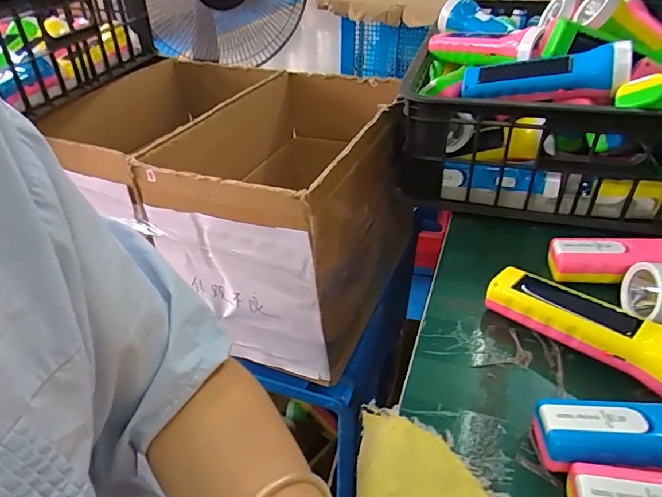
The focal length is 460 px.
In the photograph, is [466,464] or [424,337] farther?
[424,337]

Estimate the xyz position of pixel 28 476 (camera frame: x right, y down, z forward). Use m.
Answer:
(-0.114, 0.086, 0.172)

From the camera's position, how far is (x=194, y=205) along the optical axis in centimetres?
46.4

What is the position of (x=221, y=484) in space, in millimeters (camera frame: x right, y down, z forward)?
(-56, 120, 232)

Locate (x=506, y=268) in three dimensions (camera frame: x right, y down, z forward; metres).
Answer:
(0.155, 0.018, 0.405)

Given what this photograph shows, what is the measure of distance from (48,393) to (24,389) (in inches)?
0.42

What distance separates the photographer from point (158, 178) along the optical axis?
467mm

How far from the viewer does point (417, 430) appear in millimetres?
318

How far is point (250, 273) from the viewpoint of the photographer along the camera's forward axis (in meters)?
0.483

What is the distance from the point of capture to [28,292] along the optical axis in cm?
17.9

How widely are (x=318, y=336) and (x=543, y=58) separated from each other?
1.245 feet

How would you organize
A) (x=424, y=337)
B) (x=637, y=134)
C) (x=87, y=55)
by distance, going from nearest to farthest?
(x=424, y=337), (x=637, y=134), (x=87, y=55)

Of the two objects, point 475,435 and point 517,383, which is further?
point 517,383

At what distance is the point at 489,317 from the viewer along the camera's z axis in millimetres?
403

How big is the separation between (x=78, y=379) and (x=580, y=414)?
284mm

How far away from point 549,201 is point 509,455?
297 millimetres

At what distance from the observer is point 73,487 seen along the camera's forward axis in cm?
19.0

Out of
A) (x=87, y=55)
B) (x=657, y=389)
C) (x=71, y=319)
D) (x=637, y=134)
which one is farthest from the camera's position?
(x=87, y=55)

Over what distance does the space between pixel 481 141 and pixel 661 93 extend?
17.6cm

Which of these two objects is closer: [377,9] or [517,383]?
[517,383]

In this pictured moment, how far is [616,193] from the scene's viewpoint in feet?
1.550

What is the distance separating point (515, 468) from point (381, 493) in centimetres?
8.9

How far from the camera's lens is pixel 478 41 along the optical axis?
1.798ft
